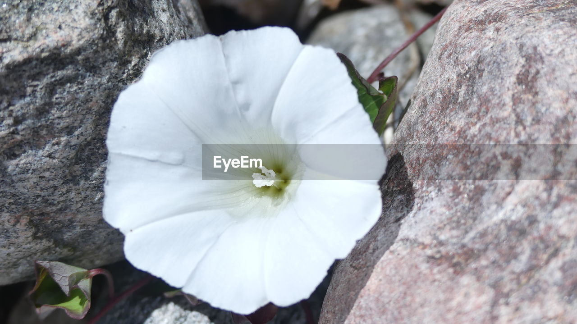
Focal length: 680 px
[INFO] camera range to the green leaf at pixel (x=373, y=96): 13.1 cm.
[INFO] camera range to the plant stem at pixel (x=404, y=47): 16.2 cm.
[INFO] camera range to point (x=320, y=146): 11.3 cm.
